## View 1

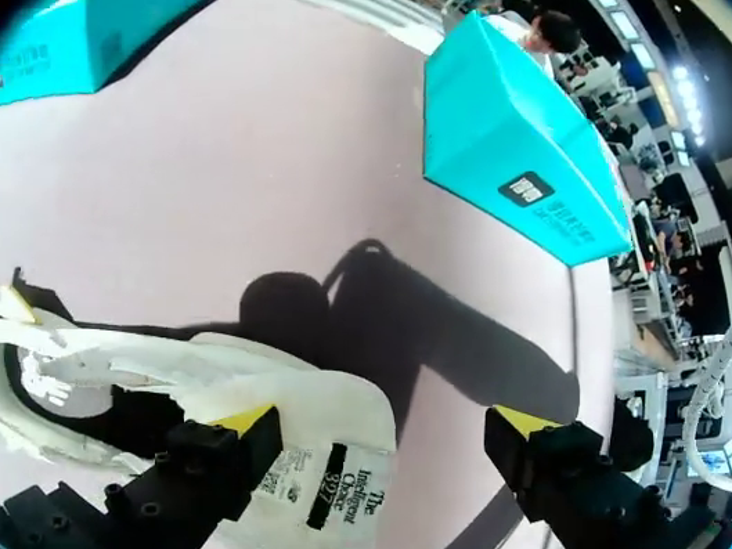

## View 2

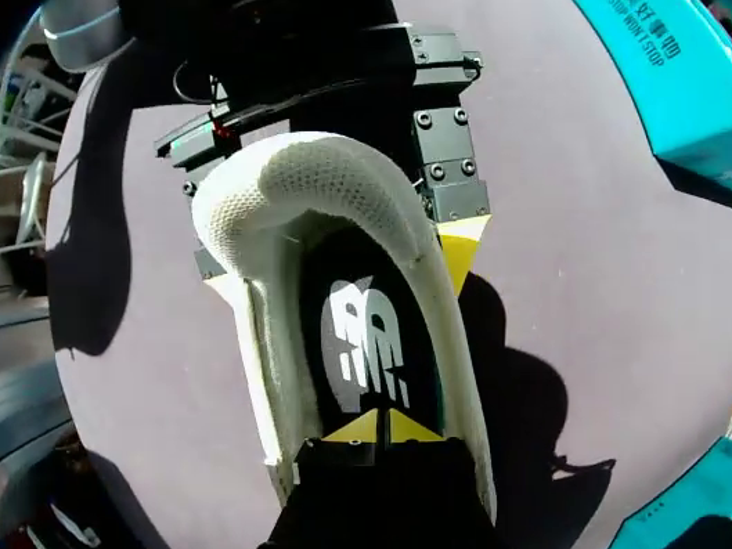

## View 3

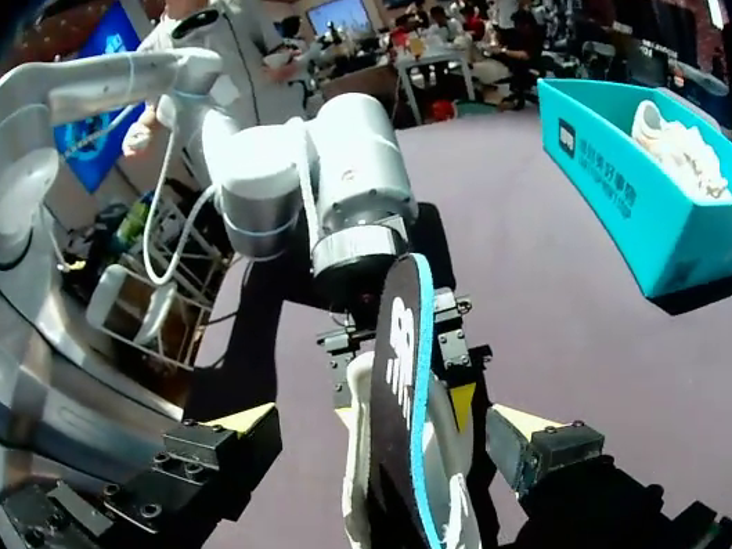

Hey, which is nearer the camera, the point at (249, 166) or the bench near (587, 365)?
the bench near (587, 365)
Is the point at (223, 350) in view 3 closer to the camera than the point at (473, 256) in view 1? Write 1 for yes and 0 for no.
0
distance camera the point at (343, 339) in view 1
23 centimeters
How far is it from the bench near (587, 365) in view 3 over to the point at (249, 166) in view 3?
39 centimeters
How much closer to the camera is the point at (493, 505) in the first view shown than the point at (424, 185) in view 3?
22 centimeters
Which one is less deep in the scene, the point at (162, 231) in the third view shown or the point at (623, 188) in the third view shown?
the point at (623, 188) in the third view shown
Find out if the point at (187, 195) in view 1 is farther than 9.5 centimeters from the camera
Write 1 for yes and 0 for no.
1
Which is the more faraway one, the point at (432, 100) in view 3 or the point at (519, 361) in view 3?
the point at (432, 100) in view 3
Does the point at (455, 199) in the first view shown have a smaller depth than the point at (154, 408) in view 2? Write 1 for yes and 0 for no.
0
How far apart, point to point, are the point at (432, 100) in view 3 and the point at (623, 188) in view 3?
270 centimeters
